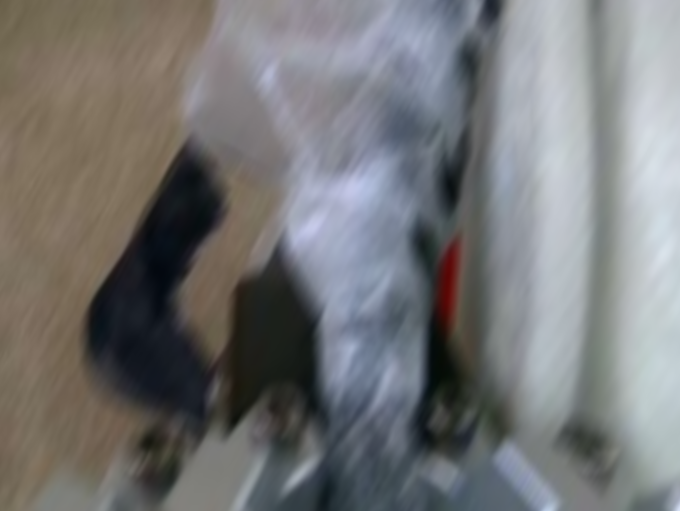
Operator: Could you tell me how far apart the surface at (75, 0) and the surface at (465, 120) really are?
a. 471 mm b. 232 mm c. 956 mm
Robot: a
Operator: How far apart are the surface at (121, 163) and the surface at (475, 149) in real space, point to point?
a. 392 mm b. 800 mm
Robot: a
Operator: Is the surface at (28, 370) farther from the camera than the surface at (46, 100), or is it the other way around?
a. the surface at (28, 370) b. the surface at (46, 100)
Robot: b
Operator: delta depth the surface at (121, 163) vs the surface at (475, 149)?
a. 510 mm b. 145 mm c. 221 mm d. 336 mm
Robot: d
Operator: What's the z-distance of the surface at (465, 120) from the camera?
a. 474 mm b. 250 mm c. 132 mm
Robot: c
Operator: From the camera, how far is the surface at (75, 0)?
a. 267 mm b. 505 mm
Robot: b
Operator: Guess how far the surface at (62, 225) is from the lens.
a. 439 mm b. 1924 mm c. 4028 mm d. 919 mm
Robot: a
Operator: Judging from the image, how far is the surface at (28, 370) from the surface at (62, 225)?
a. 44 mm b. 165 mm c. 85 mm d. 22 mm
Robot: c
